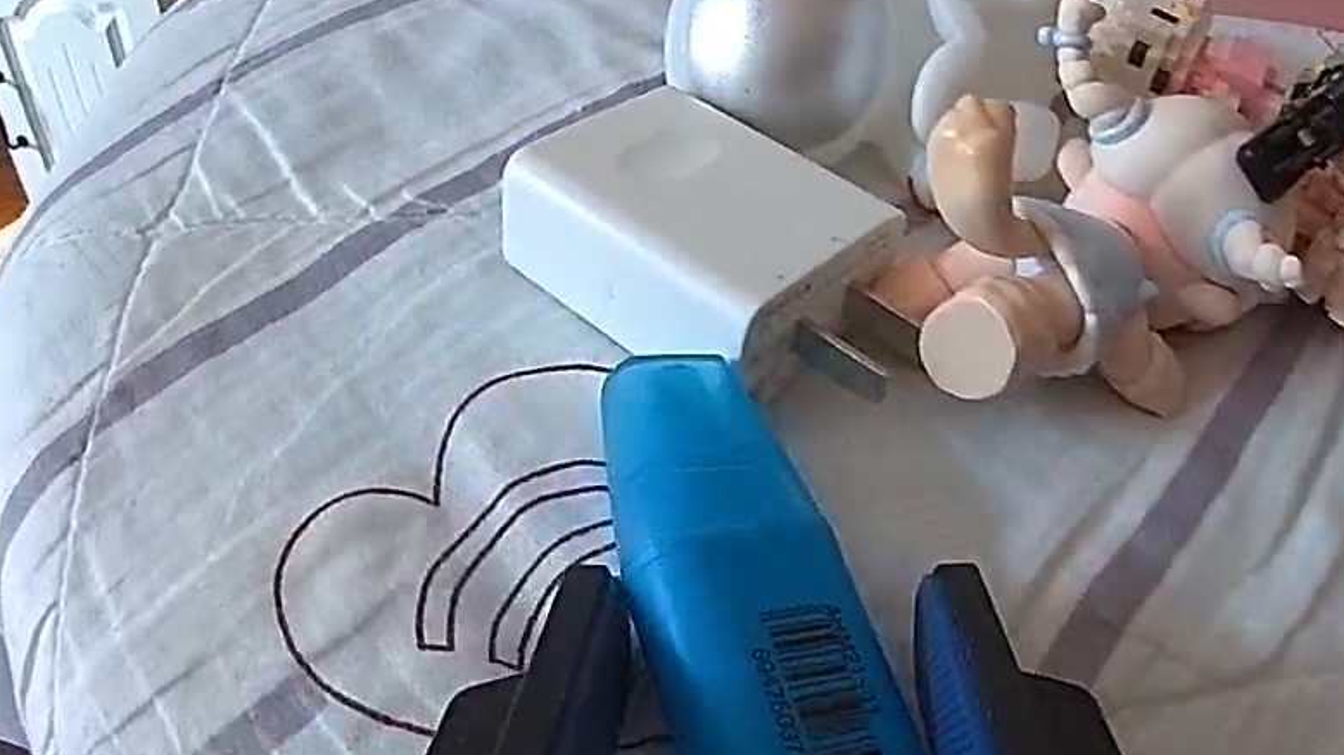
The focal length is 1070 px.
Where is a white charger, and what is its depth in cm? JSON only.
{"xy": [693, 225], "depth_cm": 14.8}
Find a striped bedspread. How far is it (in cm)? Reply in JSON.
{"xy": [1306, 657], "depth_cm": 12.3}
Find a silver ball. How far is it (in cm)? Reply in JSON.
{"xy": [779, 26], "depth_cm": 17.5}
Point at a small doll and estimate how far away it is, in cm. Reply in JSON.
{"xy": [1030, 294], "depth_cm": 13.8}
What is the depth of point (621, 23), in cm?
23.1
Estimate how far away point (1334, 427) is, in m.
0.16
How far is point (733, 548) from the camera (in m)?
0.11
